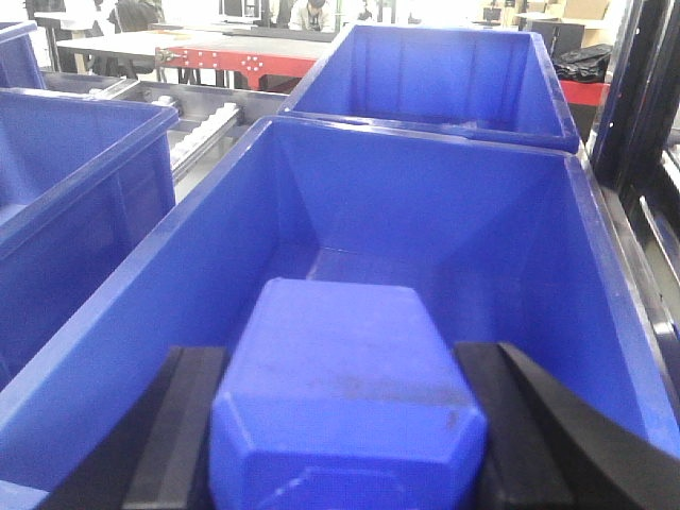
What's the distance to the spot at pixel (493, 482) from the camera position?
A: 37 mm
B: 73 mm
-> B
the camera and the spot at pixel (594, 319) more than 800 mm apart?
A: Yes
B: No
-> B
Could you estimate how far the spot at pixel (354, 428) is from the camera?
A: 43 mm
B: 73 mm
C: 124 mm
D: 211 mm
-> B
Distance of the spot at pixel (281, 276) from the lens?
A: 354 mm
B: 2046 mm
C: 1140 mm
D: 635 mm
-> D
